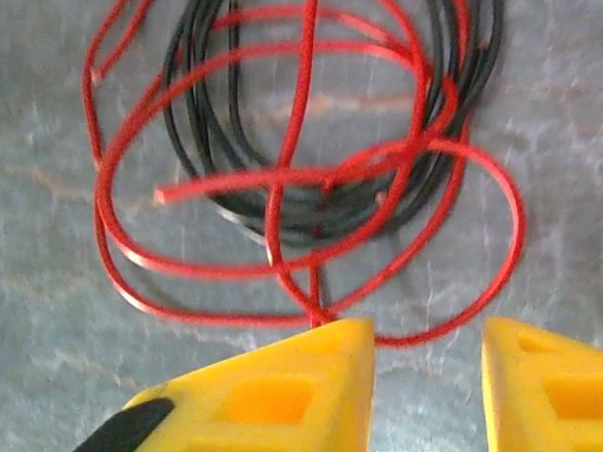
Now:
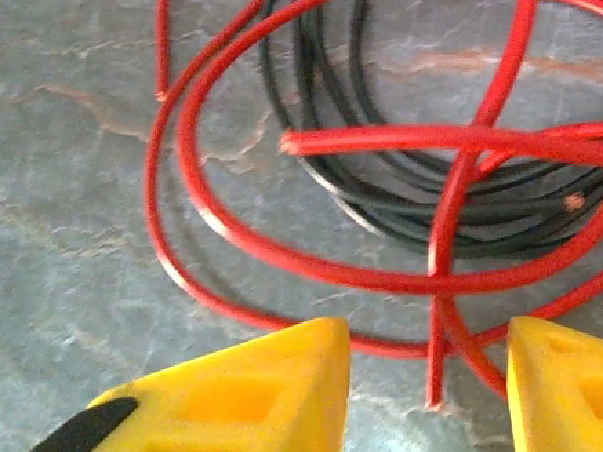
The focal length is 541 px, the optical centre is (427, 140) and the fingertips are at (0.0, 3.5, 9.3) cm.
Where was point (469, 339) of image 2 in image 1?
[321, 306]
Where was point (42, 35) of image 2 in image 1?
out of view
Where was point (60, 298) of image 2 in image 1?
[45, 332]
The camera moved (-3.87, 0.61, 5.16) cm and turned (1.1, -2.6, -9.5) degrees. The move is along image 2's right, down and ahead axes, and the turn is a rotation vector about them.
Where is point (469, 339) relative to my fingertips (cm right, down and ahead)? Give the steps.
In image 1: (321, 306)
Lens distortion: small
Corrected for the turn = (321, 306) rotated by (-1.1, 2.6, 9.5) degrees = (319, 298)
Shift in x = 319 - 469 = -150 px
Pixels from centre = 319 - 427 = -108 px
Depth = (focal length * move right - pixels from centre * move ahead) / shift = (541 * (-3.87) - (-108) * 5.16) / (-150) = (-2093.67 - (-557.28)) / (-150) = -1536.39 / (-150) = 10.2 cm
Right of the camera = (x - centre x) * depth / focal length = (469 - 427) * 10.2 / 541 = 0.8 cm
Down from the camera = (y - centre y) * depth / focal length = (339 - 140) * 10.2 / 541 = 3.8 cm
From the fingertips = (right, down, depth) - fingertips = (0.8, 3.8, 10.2) - (0.0, 3.5, 9.3) = (0.8, 0.3, 0.9) cm
Between the fingers? maybe
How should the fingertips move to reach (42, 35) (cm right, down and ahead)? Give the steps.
In image 1: out of view, so can't triangulate
Depth ~ 19.3 cm
Right of the camera ~ -13.9 cm
Down from the camera ~ -3.8 cm
From the fingertips = (right, down, depth) - fingertips = (-13.9, -3.8, 19.3) - (0.0, 3.5, 9.3) = (-13.9, -7.3, 10.0) cm
Between the fingers? no
